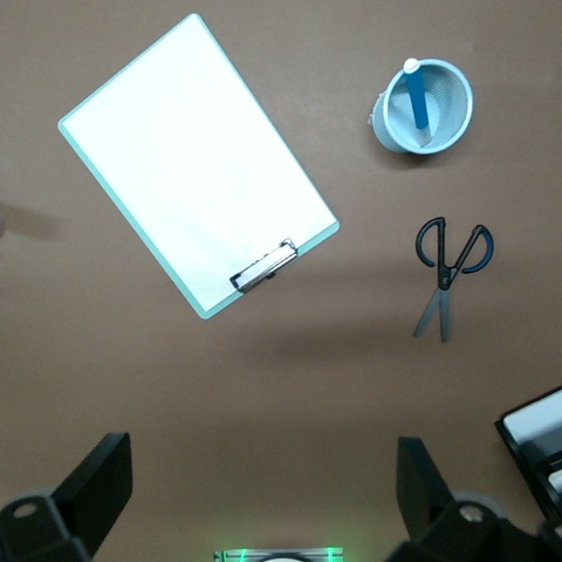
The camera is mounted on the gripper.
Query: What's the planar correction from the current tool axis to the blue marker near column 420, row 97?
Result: 5.6 inches right, 8.5 inches up
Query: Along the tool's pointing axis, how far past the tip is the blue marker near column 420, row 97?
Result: about 13.1 inches
